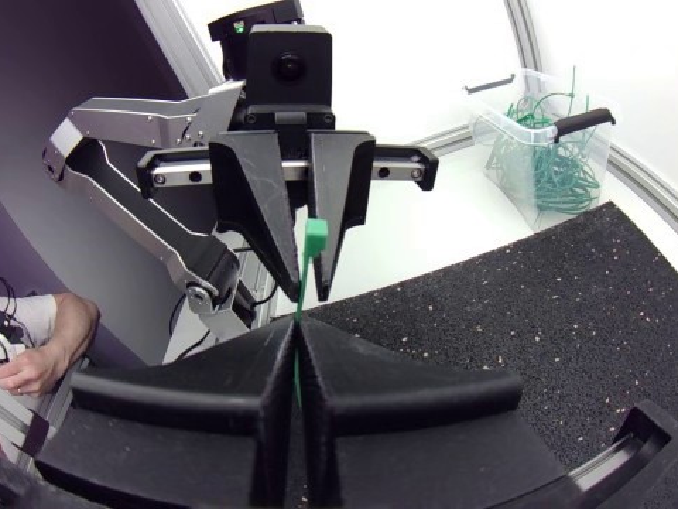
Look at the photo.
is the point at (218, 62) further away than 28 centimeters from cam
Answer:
yes
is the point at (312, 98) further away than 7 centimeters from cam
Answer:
yes
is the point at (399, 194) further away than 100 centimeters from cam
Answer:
no
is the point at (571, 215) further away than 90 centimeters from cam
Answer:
no
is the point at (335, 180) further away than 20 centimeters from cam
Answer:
no
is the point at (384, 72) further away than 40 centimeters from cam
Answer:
yes
